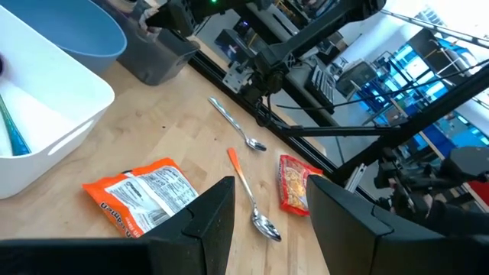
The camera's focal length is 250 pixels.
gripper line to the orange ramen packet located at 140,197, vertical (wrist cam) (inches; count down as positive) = 4.0
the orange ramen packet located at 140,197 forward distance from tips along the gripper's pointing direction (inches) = 5.7
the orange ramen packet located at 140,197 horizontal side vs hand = left
